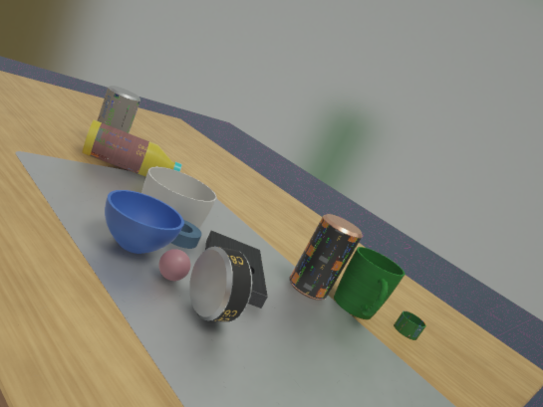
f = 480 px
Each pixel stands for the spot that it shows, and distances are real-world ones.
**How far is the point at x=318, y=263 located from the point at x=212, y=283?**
235 mm.

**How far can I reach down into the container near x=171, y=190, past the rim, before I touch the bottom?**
52 mm.

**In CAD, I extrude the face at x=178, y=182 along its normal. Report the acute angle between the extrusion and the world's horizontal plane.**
3°.

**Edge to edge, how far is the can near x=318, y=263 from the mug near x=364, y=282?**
10 mm.

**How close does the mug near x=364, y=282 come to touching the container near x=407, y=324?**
37 mm.

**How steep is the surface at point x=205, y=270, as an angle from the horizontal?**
90°.

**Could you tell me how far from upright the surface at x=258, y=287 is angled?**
89°.

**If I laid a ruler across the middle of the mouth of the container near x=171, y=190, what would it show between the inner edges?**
117 mm.

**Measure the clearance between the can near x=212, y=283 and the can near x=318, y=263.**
187 mm.

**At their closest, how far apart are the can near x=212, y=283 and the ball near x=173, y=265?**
12 mm.

